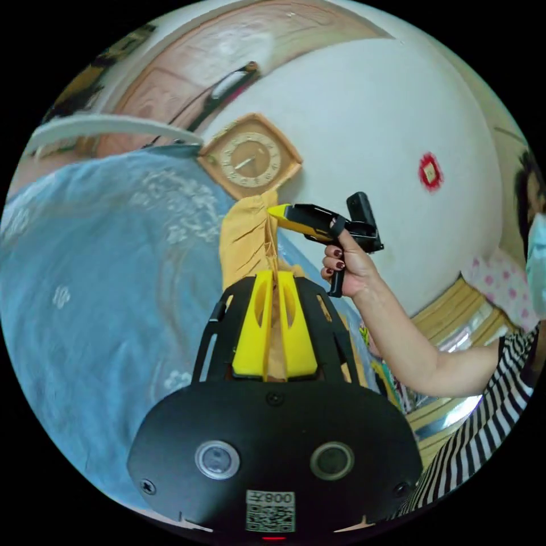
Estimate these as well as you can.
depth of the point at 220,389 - 4.8 centimetres
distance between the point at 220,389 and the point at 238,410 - 1.1 centimetres
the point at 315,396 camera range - 4.7 centimetres
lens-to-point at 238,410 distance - 4.2 centimetres
